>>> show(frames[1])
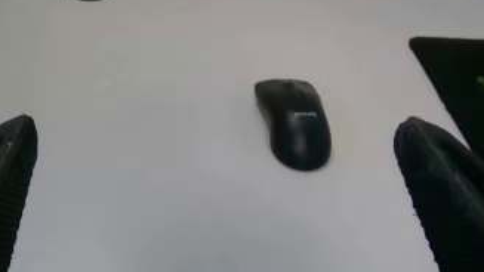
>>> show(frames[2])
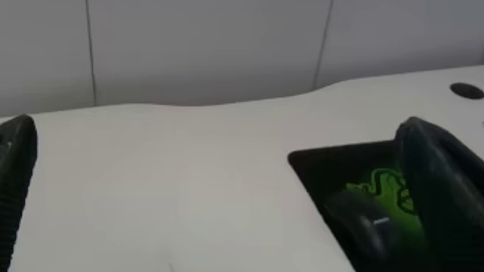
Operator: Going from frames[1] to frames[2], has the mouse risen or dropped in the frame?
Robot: Dropped
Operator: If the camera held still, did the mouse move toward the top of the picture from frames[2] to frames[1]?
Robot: Yes
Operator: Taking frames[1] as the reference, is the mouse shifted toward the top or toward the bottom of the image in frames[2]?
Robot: Toward the bottom
